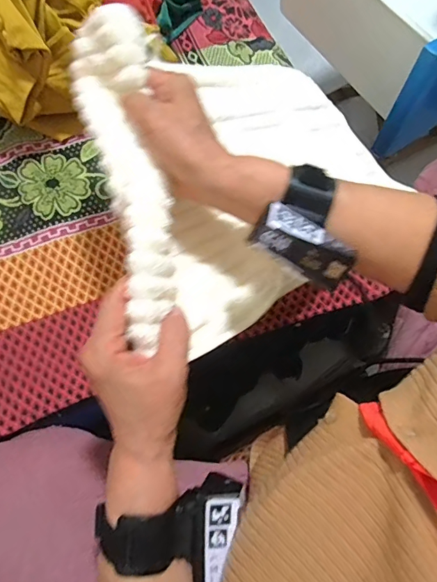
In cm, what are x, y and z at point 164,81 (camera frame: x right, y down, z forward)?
(-4.0, -15.7, 31.3)

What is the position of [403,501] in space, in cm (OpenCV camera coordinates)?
(9.5, 10.7, 23.0)

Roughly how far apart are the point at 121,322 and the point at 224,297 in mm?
85

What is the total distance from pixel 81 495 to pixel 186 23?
60.9cm

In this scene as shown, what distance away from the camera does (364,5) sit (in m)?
0.597

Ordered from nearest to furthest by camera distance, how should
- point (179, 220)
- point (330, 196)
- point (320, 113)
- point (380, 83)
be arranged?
point (330, 196)
point (179, 220)
point (320, 113)
point (380, 83)

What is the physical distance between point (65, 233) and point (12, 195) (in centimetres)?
8.3

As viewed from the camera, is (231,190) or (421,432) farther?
(231,190)

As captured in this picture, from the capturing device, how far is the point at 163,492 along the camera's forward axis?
12.22 inches

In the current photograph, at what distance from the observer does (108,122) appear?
334mm

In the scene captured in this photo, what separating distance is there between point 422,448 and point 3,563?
33.9cm

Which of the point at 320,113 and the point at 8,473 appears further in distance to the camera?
the point at 320,113

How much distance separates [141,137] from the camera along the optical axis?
12.43 inches

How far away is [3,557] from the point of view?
1.238 ft

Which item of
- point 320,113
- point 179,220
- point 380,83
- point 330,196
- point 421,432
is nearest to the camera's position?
point 421,432

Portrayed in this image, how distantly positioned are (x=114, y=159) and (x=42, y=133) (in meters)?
0.280

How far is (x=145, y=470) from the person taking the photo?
307 millimetres

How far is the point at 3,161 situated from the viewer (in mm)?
534

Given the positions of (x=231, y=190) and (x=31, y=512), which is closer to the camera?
(x=231, y=190)

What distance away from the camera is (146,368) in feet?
0.988

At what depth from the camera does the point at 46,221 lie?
509mm

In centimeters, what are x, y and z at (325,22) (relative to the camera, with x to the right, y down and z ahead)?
(17.8, -44.7, 68.0)

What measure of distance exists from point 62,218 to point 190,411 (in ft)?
1.278
